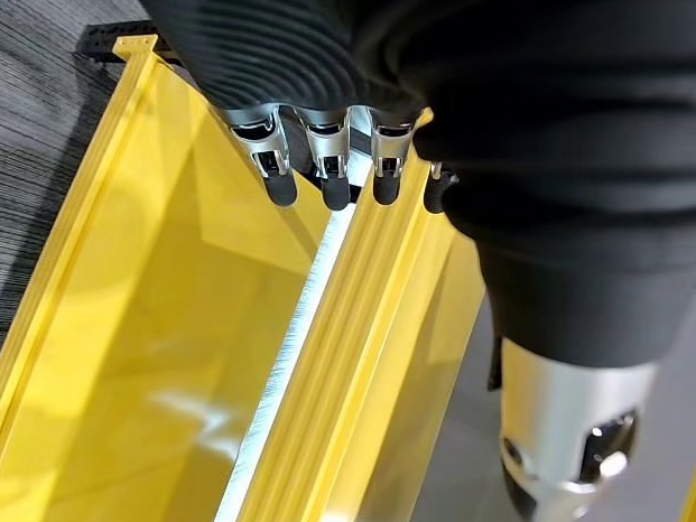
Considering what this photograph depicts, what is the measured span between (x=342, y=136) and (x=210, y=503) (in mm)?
686

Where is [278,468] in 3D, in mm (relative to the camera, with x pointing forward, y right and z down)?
(180, -36, 109)

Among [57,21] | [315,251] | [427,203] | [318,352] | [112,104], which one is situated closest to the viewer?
[427,203]

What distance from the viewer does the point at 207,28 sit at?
71 mm

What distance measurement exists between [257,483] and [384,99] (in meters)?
0.192

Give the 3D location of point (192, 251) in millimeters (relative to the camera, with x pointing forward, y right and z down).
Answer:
(461, -202, -12)

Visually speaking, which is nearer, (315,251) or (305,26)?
(305,26)

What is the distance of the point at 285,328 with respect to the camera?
691mm

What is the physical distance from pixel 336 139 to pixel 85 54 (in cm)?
53.6

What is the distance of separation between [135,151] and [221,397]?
15.09 inches

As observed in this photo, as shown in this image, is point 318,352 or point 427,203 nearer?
point 427,203

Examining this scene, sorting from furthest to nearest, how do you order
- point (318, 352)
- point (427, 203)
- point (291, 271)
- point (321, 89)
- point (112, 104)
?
point (291, 271)
point (112, 104)
point (318, 352)
point (427, 203)
point (321, 89)

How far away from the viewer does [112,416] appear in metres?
0.404

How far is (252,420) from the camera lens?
0.653 m

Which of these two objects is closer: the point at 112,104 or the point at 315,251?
the point at 112,104

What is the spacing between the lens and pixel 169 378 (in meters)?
0.465

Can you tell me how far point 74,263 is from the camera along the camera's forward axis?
347 millimetres

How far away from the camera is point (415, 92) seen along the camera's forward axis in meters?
0.065

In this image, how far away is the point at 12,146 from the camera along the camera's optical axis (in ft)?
1.449

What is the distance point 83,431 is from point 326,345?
359 millimetres

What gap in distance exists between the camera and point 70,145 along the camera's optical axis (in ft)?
1.626

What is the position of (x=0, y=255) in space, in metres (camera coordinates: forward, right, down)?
(0.445, -0.434, -0.006)

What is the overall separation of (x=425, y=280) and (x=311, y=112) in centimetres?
16.6
